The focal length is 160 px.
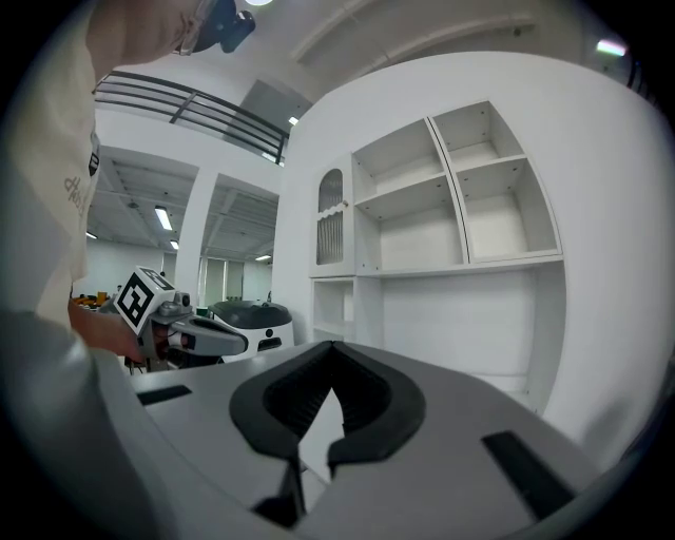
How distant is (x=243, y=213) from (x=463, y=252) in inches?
122.59

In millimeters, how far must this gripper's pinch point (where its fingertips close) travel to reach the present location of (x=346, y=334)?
603

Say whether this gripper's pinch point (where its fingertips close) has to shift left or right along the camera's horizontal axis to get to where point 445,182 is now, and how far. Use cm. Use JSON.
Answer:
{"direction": "right", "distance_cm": 41.2}

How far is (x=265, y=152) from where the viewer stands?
2032 mm

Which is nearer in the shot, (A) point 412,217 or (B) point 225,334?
(B) point 225,334

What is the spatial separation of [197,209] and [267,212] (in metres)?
1.460

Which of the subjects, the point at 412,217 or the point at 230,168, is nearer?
the point at 412,217

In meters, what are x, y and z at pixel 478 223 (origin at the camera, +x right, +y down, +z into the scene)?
(0.608, -0.187, 0.533)

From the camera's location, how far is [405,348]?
0.697 meters

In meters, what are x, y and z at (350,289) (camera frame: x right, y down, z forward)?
(0.093, 0.139, 0.966)

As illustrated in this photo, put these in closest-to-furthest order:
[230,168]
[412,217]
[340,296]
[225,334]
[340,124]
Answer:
[225,334] < [412,217] < [340,296] < [340,124] < [230,168]

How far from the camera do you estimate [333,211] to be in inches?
30.25

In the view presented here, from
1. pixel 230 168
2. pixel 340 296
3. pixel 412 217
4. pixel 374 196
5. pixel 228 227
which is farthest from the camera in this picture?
pixel 228 227

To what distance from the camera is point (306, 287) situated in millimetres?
1288

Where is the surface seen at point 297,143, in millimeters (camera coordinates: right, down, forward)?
(-511, -1677, 1829)

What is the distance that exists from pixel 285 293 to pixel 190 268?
940 mm

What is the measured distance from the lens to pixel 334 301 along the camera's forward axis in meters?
0.935

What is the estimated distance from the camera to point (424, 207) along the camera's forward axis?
672mm

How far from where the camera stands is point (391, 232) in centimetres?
81.7

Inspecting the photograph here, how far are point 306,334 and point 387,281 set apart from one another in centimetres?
81.6

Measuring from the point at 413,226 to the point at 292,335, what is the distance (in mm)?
1066

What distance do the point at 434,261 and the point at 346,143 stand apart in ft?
3.849

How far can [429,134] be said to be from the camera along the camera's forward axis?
557mm

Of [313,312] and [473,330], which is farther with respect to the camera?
[313,312]

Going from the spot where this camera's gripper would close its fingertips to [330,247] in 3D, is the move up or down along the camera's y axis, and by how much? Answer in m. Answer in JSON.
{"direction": "up", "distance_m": 0.148}

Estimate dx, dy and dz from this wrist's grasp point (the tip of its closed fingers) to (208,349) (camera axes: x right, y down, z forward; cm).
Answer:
(-15.7, 5.4, 5.3)

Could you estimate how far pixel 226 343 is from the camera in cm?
17.6
